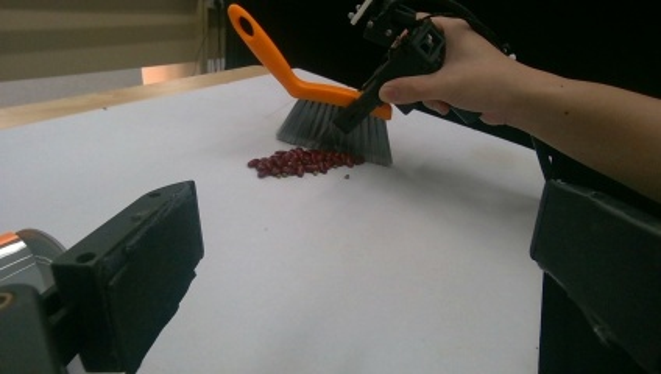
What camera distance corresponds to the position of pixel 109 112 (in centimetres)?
40.6

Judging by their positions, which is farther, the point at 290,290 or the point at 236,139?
the point at 236,139

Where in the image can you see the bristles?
(335, 136)

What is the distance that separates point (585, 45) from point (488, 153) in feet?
1.13

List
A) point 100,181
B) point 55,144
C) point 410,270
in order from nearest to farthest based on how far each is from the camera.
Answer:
point 410,270, point 100,181, point 55,144

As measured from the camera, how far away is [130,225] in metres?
0.07

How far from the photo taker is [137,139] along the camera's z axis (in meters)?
0.36

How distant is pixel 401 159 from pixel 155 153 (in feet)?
0.93

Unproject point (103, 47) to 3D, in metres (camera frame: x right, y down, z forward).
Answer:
(-0.938, -0.577, 1.387)

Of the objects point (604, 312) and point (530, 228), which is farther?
point (530, 228)

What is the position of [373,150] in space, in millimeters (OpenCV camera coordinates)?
(53, -46, 422)

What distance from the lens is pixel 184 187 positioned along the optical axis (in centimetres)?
8.3

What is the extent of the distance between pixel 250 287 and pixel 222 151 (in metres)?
0.19

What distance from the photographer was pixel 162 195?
79 mm

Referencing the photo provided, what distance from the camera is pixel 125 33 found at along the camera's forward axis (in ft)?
4.68

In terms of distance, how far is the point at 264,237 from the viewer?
27.1 cm

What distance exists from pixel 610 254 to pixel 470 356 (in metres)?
0.17

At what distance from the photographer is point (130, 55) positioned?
1486mm
